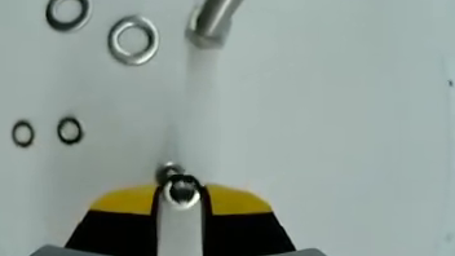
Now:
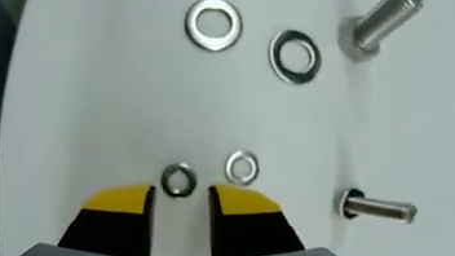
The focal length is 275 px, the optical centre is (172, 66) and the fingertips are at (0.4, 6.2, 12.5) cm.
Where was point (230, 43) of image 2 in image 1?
[80, 26]
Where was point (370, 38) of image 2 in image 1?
[212, 26]
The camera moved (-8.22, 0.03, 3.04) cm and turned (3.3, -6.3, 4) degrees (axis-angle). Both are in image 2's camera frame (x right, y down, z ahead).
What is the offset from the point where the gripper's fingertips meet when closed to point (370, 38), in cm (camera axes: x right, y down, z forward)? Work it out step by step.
In image 1: (212, 26)
Lens distortion: too large to triangulate
Estimated depth ≈ 13.8 cm
Right of the camera ≈ 12.3 cm
Down from the camera ≈ -1.8 cm
Offset = (right, down, depth) − fingertips = (12.3, -1.8, 13.8) − (0.4, 6.2, 12.5) = (11.9, -8.0, 1.3) cm
Between the fingers? no
